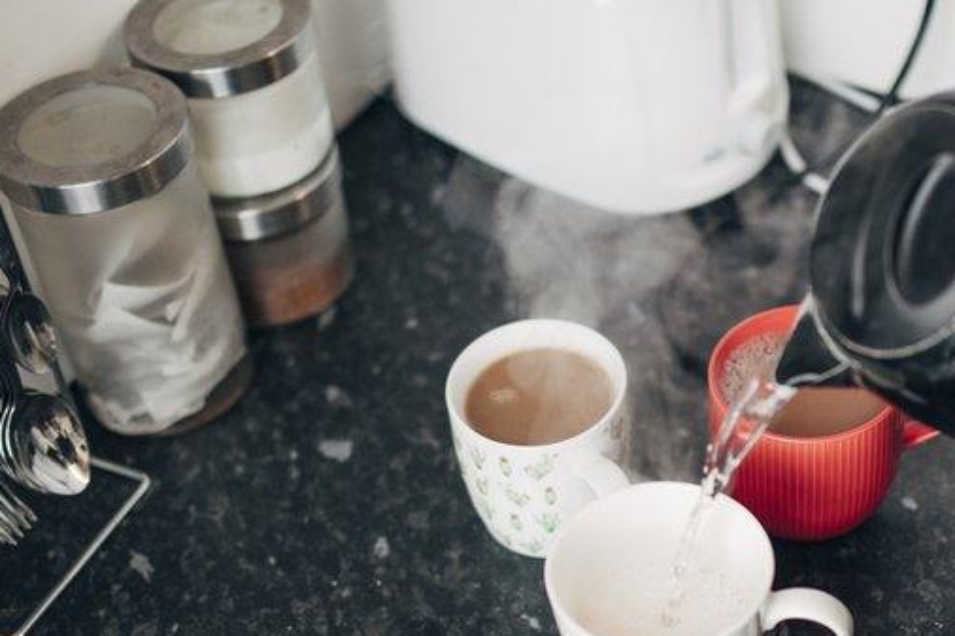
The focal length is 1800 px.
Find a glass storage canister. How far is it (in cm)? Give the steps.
Pixel: (123, 248)
Opposite edges: (63, 78), (187, 425)
Size in pixels = √((187 - 63)² + (425 - 78)²) = 368 px
Actual size ≈ 17.1 cm
Depth = focal length · actual size / size in pixels = 1800 · 17.1 / 368 = 83.6 cm
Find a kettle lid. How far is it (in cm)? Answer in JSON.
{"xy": [912, 229], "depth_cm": 63.7}
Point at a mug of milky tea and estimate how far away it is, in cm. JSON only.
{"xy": [684, 612], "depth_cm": 80.1}
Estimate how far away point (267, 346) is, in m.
0.97
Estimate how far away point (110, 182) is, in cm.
77.3
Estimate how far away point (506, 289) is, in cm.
100.6
